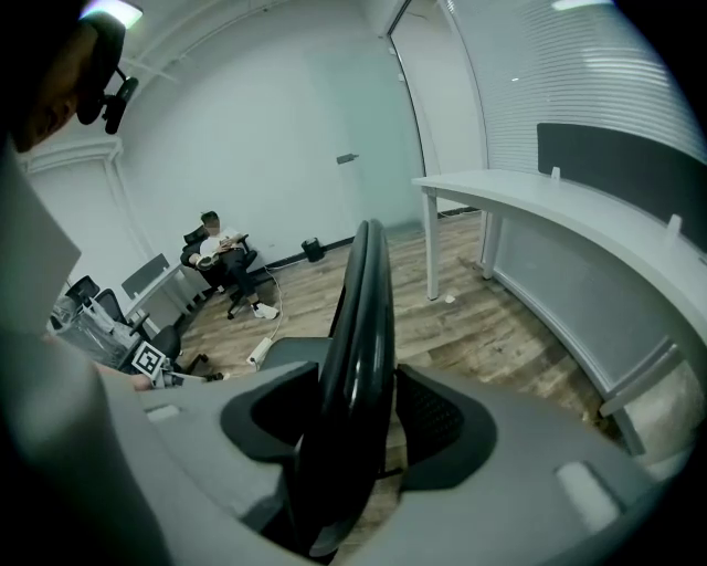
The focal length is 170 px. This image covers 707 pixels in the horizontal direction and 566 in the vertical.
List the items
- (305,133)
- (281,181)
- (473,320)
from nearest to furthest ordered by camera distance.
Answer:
(473,320), (305,133), (281,181)

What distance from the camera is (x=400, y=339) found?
913 millimetres

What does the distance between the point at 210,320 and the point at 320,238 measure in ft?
5.74

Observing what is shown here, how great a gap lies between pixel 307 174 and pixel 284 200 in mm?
411

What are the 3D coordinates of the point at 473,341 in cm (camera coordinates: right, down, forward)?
(65.1, 32.5, 76.1)

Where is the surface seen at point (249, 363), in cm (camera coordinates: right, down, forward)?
(-75.2, 59.4, 101.9)

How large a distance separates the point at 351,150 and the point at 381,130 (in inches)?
14.67

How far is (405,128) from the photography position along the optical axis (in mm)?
1320

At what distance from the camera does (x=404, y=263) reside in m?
1.51

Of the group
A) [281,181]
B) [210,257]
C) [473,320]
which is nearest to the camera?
[473,320]

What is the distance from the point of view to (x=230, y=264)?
1.17 meters

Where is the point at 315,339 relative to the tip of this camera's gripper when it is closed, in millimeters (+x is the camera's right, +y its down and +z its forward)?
(-132, 164, 480)

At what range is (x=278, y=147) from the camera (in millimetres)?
1432

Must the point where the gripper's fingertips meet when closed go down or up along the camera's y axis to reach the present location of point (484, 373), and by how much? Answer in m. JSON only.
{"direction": "down", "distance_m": 0.388}

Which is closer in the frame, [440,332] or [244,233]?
[440,332]

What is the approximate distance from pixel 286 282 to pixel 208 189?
1578 mm

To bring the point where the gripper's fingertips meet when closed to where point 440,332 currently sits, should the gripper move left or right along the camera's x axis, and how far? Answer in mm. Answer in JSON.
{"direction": "right", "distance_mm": 507}

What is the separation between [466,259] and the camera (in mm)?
1302

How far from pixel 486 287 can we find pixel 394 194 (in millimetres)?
1334

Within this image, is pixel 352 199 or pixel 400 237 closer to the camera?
pixel 352 199

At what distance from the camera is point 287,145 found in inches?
56.43

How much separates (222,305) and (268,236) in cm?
110.9

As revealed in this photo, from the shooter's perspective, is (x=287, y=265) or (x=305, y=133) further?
(x=287, y=265)

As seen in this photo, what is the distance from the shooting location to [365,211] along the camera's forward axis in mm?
1818

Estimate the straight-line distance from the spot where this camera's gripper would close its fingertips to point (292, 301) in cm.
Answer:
152.4

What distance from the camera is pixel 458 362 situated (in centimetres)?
70.6

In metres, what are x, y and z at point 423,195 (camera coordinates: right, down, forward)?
(0.336, -0.411, 0.710)
